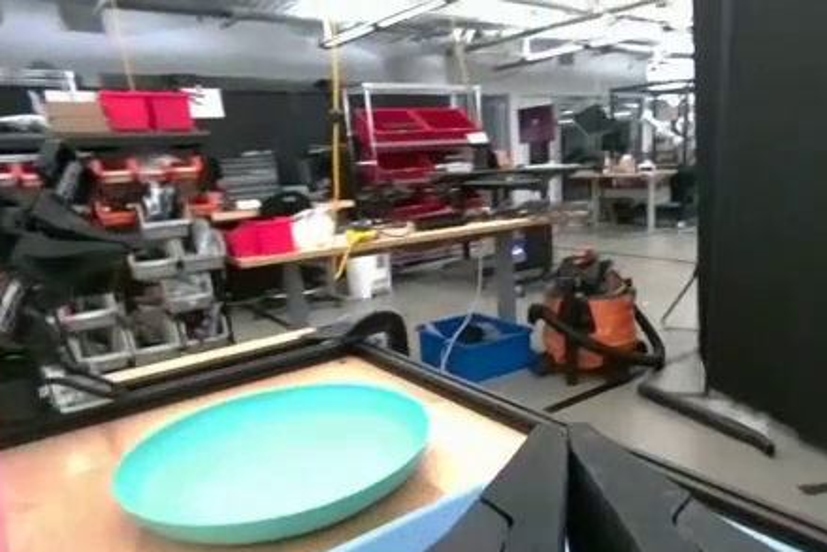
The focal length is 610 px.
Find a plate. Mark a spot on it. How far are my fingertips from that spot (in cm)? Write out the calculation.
Where the fingertips would meet: at (558, 446), depth ≈ 10.9 cm
Plate: at (285, 458), depth ≈ 54.8 cm
Forward = object depth − fingertip depth = 54.8 − 10.9 = 43.9 cm
Right of the fingertips ≈ -20.5 cm
Down from the fingertips ≈ 8.6 cm
Total distance = √(forward² + right² + down²) = √(43.9² + (-20.5)² + 8.6²) = 49.2 cm
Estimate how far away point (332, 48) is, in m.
4.719
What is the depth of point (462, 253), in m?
5.424
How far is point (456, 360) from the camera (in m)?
3.023
